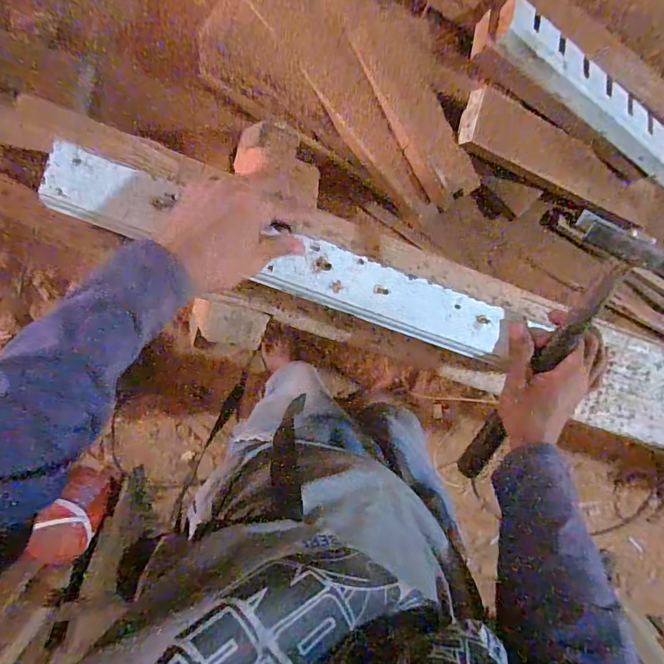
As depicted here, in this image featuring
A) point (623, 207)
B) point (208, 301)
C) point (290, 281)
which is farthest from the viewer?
point (623, 207)

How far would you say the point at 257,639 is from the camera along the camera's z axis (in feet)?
0.76

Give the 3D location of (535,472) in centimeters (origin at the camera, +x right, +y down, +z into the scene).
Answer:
(19.2, 13.3, 40.9)

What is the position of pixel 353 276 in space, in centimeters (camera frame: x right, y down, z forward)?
(2.0, -5.3, 41.4)

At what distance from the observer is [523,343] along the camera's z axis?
0.43 metres

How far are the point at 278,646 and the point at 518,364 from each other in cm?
32.6

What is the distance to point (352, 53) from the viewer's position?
87.7 centimetres

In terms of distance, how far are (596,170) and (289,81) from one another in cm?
75.1

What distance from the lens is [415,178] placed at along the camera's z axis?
90.1 centimetres

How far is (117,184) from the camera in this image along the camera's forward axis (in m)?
0.37

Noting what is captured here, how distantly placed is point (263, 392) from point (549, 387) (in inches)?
11.83

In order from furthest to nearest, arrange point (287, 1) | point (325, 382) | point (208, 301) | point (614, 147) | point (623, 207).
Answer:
point (623, 207), point (614, 147), point (287, 1), point (325, 382), point (208, 301)

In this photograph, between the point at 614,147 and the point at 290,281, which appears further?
the point at 614,147

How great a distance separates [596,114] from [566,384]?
2.736ft

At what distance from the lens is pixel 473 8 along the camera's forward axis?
34.03 inches

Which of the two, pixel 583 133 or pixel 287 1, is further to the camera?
pixel 583 133

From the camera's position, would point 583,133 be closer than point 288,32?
No

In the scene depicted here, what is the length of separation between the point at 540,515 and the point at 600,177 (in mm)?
968

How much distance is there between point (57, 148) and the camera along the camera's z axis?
36.2 centimetres

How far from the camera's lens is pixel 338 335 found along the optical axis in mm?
527

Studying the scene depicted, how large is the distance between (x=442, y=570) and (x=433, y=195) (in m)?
0.73

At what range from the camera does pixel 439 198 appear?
90.3 cm

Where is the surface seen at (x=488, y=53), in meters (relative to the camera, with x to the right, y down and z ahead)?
(0.325, -0.576, 0.896)
